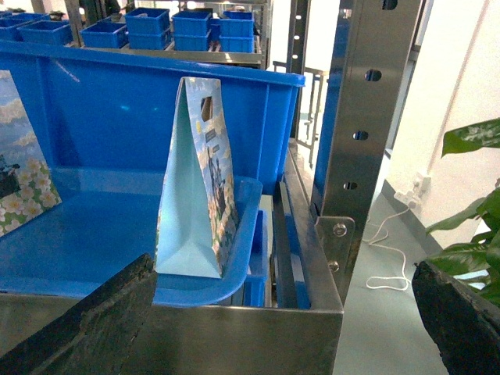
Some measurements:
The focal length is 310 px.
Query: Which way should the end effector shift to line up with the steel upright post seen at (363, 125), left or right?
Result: Right.
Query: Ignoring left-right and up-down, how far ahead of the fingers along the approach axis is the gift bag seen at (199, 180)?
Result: 13.4 cm.
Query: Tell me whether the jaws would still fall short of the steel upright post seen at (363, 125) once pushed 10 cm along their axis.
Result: Yes.
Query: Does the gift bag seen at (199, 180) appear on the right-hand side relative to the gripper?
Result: No.
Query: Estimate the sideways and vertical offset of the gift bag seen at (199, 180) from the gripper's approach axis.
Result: 5.3 cm left, 4.0 cm down.
